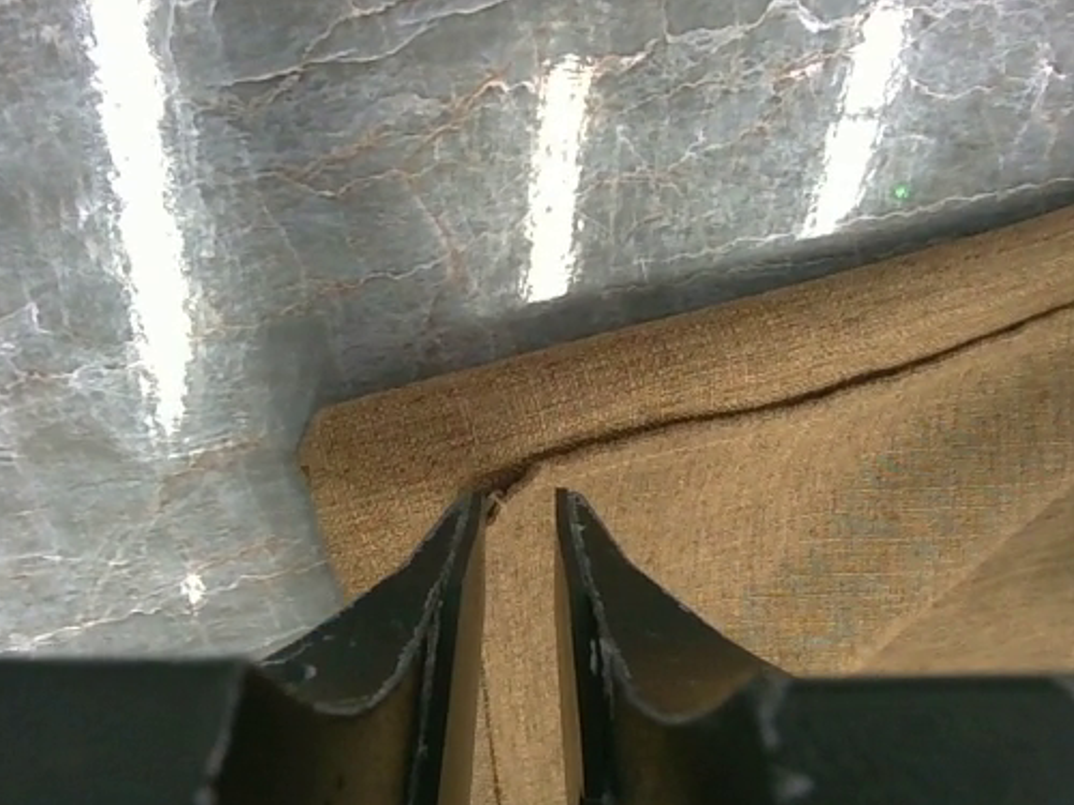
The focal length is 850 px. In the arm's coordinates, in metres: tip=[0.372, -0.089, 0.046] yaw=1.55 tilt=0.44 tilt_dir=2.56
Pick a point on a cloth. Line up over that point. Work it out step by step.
Cloth: pixel (894, 466)
Going straight down, the gripper lands at: (495, 457)
Error right in the picture ≈ 0.105 m
Error up in the picture ≈ -0.027 m
Picture right, in the arm's axes = (cos(yaw), sin(yaw)) = (cos(1.55), sin(1.55)) = (0.021, 1.000)
Picture up, in the arm's axes = (-sin(yaw), cos(yaw)) = (-1.000, 0.021)
Move = error right * picture right + error up * picture up = 0.105 * (0.021, 1.000) + (-0.027) * (-1.000, 0.021) = (0.029, 0.104) m
Goal = tip + move = (0.372, -0.089) + (0.029, 0.104) = (0.401, 0.015) m
Distance to move = sqrt(0.029^2 + 0.104^2) = 0.108 m
Already lined up (within 0.02 m)? 0.108 >= 0.02, so no
